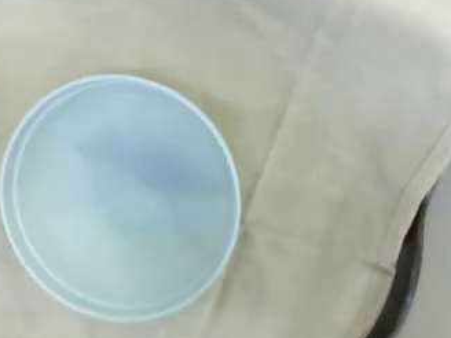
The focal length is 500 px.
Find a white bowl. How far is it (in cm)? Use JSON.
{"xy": [121, 197], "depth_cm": 26.2}
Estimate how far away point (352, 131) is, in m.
0.24
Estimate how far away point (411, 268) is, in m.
0.23
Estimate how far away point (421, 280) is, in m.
0.27
